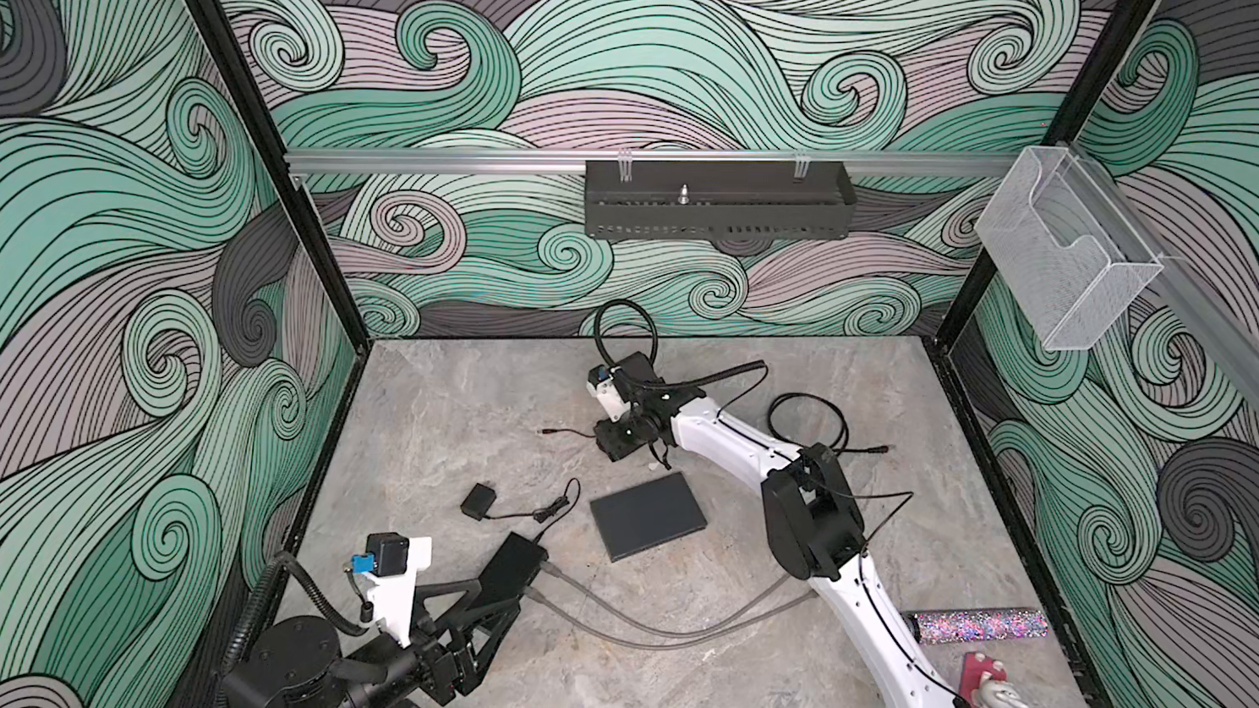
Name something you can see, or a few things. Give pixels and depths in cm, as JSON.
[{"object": "upper grey ethernet cable", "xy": [555, 572], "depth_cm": 92.2}]
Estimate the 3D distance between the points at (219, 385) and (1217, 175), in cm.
128.8
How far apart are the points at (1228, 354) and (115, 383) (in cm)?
122.5
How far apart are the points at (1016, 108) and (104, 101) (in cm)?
120.7
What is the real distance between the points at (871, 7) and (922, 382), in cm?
66.6
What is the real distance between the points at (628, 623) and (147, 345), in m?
0.704
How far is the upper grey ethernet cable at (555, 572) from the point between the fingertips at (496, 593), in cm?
31.8
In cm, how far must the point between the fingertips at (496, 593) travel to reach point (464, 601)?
3.9
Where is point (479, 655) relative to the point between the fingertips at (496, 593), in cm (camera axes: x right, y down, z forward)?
-0.3, 3.7, -5.9
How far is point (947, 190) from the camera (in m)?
1.045
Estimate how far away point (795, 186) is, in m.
0.979
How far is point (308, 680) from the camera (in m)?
0.424
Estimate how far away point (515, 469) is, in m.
1.051
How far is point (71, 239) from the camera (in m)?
0.621
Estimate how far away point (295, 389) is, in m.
1.053
